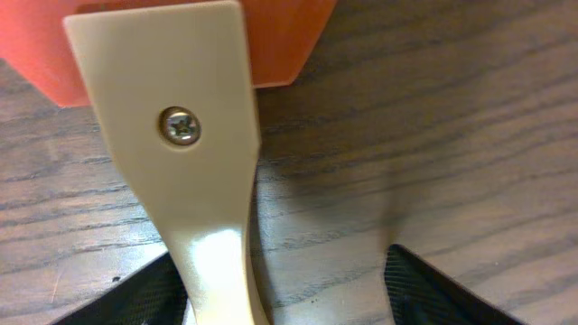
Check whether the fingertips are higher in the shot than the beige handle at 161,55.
No.
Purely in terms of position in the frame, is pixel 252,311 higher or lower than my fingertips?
Lower.
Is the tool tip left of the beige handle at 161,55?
No.
